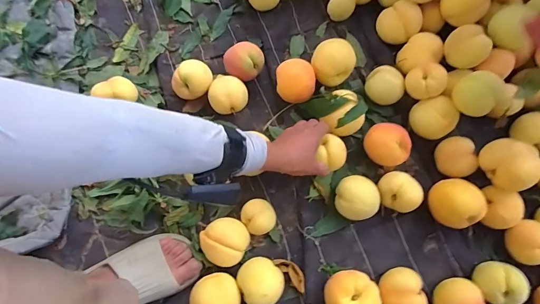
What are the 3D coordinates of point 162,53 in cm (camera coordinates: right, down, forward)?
(-20.8, -19.0, 63.2)

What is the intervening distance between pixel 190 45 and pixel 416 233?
1.791ft

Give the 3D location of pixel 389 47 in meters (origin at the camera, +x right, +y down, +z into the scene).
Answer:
(0.230, -0.200, 0.628)

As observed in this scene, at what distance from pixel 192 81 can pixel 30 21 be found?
351 mm

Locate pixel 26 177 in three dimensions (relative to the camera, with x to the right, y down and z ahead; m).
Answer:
(-0.160, 0.017, 0.214)

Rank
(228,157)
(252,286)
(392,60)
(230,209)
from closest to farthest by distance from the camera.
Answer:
(228,157) < (252,286) < (230,209) < (392,60)

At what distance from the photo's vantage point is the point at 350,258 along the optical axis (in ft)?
1.817

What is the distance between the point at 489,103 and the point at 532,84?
0.394 feet

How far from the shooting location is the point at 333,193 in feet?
1.902

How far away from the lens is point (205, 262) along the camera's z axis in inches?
20.93

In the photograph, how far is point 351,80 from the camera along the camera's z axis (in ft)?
2.073

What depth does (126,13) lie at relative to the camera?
2.215ft

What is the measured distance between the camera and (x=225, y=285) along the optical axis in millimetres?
501

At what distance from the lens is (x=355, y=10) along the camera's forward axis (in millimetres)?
652

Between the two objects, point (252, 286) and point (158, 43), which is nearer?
point (252, 286)

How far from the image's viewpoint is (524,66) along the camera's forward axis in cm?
59.9

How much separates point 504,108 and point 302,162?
0.351 metres

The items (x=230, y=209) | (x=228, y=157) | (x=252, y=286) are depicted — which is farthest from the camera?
(x=230, y=209)

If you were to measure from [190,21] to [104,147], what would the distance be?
1.611 feet

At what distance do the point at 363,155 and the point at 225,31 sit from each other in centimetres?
36.7

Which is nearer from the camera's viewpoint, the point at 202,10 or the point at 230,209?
the point at 230,209

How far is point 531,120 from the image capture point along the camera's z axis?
0.574m

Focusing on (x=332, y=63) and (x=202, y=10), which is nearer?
(x=332, y=63)
